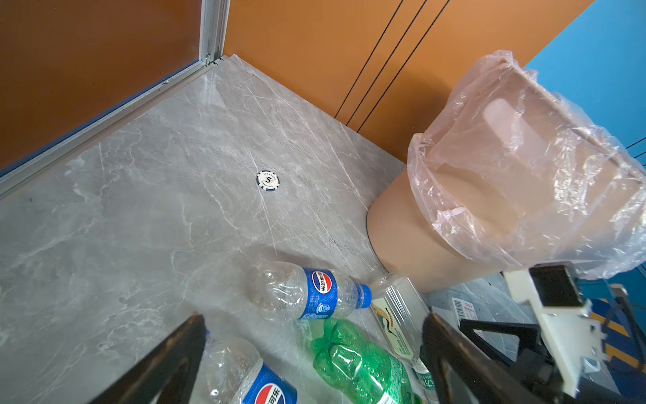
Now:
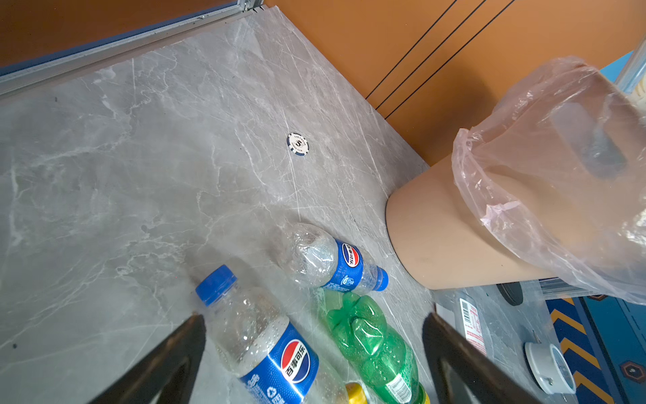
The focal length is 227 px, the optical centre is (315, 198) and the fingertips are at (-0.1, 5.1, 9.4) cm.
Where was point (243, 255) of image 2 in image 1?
[221, 303]
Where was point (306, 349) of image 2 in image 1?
[281, 391]
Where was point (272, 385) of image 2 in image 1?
out of view
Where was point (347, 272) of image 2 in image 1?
[320, 300]
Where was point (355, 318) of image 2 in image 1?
[332, 345]
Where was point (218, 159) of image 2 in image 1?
[188, 215]
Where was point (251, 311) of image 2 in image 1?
[223, 364]
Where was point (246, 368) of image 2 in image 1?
out of view
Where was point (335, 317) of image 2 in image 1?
[317, 346]
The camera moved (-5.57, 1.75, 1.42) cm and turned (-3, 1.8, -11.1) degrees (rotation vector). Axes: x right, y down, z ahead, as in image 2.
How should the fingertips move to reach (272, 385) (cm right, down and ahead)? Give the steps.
In image 1: out of view, so can't triangulate
Depth ≈ 16.8 cm
Right of the camera ≈ -3.2 cm
Down from the camera ≈ 13.0 cm
Offset = (right, down, depth) - fingertips = (-3.2, 13.0, 16.8) - (-0.1, 5.1, 9.4) = (-3.1, 7.9, 7.4) cm
Would closing now pinch that exact spot? no
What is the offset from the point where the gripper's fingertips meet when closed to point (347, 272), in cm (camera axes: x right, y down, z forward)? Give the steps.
In image 1: (320, 300)
Lens distortion: small
Corrected for the turn = (320, 300) rotated by (3, -1.8, 11.1) degrees = (295, 285)
Shift in x = 295 - 347 = -52 px
Pixels from centre = 295 - 315 = -20 px
Depth = (focal length · move right - pixels from centre · move ahead) / shift = (227 · (-5.57) - (-20) · 1.42) / (-52) = (-1264.39 - (-28.4)) / (-52) = -1235.99 / (-52) = 23.8 cm
Right of the camera ≈ 3.3 cm
Down from the camera ≈ 7.3 cm
Offset = (right, down, depth) - fingertips = (3.3, 7.3, 23.8) - (-0.1, 5.1, 9.4) = (3.4, 2.2, 14.4) cm
Would closing now pinch that exact spot? no
